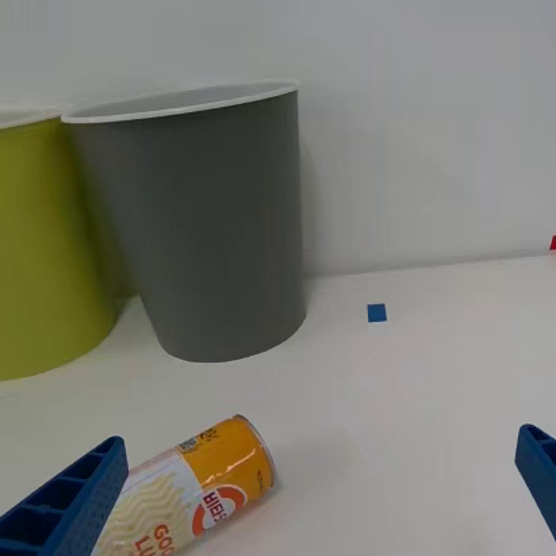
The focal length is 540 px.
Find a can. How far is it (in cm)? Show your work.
Position in the image: (176, 509)
Endpoints: (135, 466), (187, 546)
Size in the image = √((187 − 135)² + (546 − 466)²) = 95 px
Physical size ≈ 5.5 cm
Depth = focal length × physical size ÷ size in the image = 540 × 5.5 ÷ 95 = 31.3 cm
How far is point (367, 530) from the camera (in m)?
0.317
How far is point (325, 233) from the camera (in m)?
0.634
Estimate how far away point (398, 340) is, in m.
0.506
